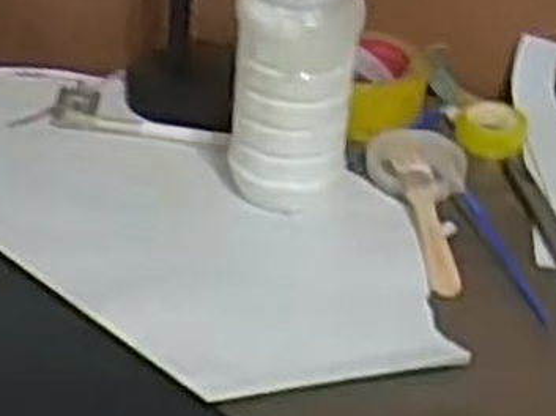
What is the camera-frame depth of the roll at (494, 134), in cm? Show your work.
Opposite edges: (453, 131), (525, 130)
Real span parallel to the image plane ≈ 5.5 cm
Span in pixels = √((525 − 453)² + (131 − 130)²) = 72 px
Focal length ≈ 1190 px
Depth = focal length × real span ÷ span in pixels = 1190 × 5.5 ÷ 72 = 90.9 cm
